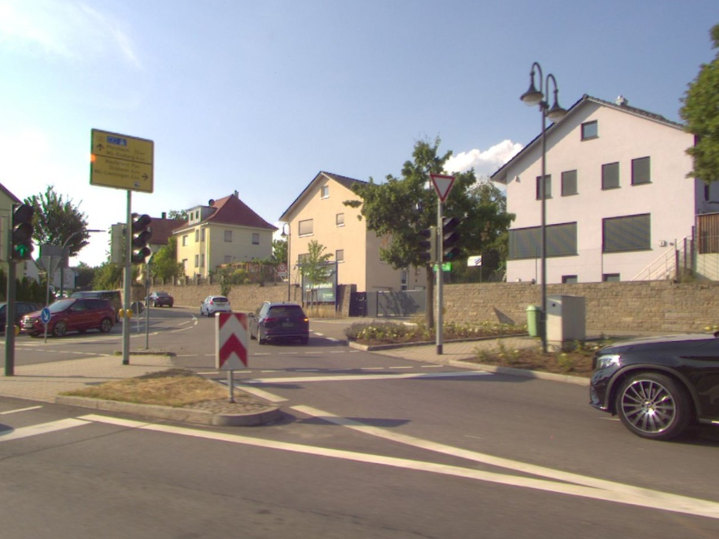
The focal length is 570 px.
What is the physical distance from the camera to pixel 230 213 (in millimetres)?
65442

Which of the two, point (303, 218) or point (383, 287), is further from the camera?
point (303, 218)

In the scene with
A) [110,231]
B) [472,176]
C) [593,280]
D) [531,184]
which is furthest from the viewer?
[110,231]

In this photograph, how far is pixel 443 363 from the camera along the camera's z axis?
1335cm

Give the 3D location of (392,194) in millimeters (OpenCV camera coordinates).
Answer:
(1174, -2633, 21050)

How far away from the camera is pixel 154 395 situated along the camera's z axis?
8.15 metres

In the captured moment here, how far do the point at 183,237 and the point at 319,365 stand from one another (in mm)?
59912

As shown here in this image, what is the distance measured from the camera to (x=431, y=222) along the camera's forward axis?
65.4 ft

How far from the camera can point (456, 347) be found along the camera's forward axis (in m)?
16.8

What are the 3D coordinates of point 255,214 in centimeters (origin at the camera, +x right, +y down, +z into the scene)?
(-1258, -639, 6790)

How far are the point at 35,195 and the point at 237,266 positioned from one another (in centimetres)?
2178

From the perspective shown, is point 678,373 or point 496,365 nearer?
point 678,373

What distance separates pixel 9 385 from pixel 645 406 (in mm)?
10256

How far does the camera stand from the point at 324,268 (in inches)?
1473

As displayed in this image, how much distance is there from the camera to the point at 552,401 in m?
8.65

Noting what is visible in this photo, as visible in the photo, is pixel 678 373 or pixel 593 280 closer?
pixel 678 373

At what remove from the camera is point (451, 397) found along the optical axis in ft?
29.3

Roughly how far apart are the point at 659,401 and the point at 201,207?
63531mm

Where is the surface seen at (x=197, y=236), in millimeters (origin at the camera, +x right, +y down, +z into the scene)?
(-18843, -3669, 65021)

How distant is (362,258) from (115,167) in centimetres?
3180

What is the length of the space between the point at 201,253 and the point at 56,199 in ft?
71.8

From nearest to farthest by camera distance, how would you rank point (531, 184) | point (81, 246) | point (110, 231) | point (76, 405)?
1. point (76, 405)
2. point (531, 184)
3. point (110, 231)
4. point (81, 246)

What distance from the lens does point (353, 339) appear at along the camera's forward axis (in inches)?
781
